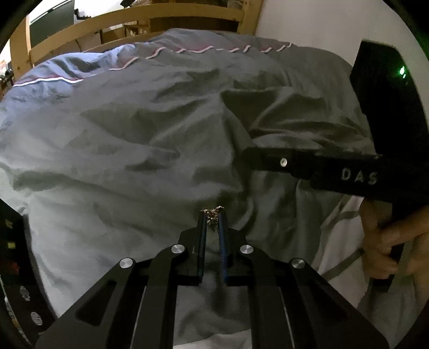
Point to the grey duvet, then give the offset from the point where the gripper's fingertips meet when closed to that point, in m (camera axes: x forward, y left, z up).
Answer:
[134, 134], offset (0.047, 0.094, 0.088)

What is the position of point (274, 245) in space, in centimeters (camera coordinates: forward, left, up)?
(13.9, -5.7, -6.2)

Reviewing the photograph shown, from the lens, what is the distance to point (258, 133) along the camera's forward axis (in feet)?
0.695

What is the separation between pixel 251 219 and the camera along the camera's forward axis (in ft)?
0.503

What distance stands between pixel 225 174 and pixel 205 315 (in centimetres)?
13.1

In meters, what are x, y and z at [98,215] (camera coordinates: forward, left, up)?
(0.127, 0.107, -0.035)

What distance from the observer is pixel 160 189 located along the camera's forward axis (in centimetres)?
15.3

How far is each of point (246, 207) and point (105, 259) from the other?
0.462 feet

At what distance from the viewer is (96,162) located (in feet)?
0.497

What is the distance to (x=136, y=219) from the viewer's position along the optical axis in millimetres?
135

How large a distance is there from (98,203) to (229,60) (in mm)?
385

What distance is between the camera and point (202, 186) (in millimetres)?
160

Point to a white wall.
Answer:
(322, 26)

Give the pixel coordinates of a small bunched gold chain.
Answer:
[214, 210]

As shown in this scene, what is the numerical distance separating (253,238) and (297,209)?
0.064 metres

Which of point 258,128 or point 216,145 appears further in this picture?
point 258,128

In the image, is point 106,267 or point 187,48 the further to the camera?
point 187,48

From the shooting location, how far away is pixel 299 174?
0.096 meters

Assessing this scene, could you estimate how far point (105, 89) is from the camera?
21.5cm

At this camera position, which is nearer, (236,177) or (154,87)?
(236,177)
